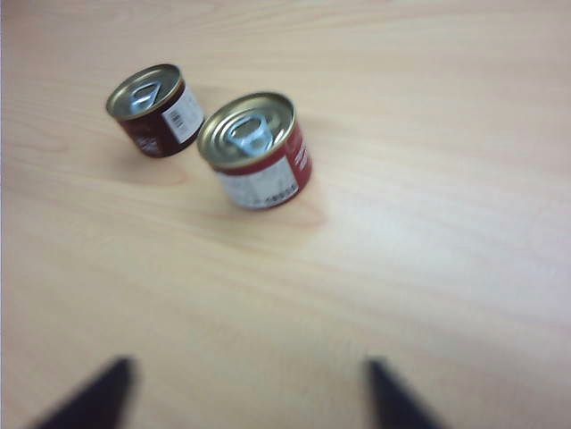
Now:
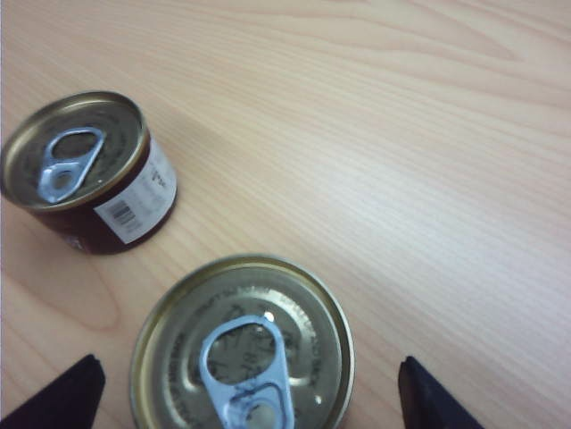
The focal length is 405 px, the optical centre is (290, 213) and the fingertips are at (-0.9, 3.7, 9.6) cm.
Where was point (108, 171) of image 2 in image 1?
[165, 94]
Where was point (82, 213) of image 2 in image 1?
[156, 118]
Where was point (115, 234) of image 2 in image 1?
[174, 134]
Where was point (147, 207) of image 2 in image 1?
[189, 118]
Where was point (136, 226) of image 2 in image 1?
[184, 130]
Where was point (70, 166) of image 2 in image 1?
[145, 99]
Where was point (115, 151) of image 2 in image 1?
[167, 87]
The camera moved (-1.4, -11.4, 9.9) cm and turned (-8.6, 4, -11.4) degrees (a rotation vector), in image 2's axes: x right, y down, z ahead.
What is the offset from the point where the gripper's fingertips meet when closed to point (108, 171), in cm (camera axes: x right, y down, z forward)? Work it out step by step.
In image 1: (165, 94)
Lens distortion: small
With the camera's turn undone = (165, 94) rotated by (8.6, -4, 11.4) degrees = (159, -7)
Disparity in y = -7 − 171 = -178 px
Pixels from centre = -7 − 213 = -220 px
Depth = (focal length × move down − pixels from centre × move ahead) ÷ disparity = (405 × (-11.4) − (-220) × 9.9) ÷ (-178) = (-4617 − (-2178)) ÷ (-178) = -2439 ÷ (-178) = 13.7 cm
Right of the camera = (x − centre x) × depth ÷ focal length = (108 − 290) × 13.7 ÷ 405 = -6.2 cm
Down from the camera = (y − centre y) × depth ÷ focal length = (171 − 213) × 13.7 ÷ 405 = -1.4 cm
From the fingertips = (right, down, depth) − fingertips = (-6.2, -1.4, 13.7) − (-0.9, 3.7, 9.6) = (-5.3, -5.1, 4.1) cm
Between the fingers? no
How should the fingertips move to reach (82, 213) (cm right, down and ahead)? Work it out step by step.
In image 1: (156, 118)
Lens distortion: small
With the camera's turn undone = (156, 118) rotated by (8.6, -4, 11.4) degrees = (145, 18)
Disparity in y = 18 − 213 = -195 px
Pixels from centre = 18 − 213 = -195 px
Depth = (focal length × move down − pixels from centre × move ahead) ÷ disparity = (405 × (-11.4) − (-195) × 9.9) ÷ (-195) = (-4617 − (-1930.5)) ÷ (-195) = -2686.5 ÷ (-195) = 13.8 cm
Right of the camera = (x − centre x) × depth ÷ focal length = (82 − 290) × 13.8 ÷ 405 = -7.1 cm
Down from the camera = (y − centre y) × depth ÷ focal length = (213 − 213) × 13.8 ÷ 405 = 0.0 cm
From the fingertips = (right, down, depth) − fingertips = (-7.1, 0.0, 13.8) − (-0.9, 3.7, 9.6) = (-6.2, -3.7, 4.2) cm
Between the fingers? no
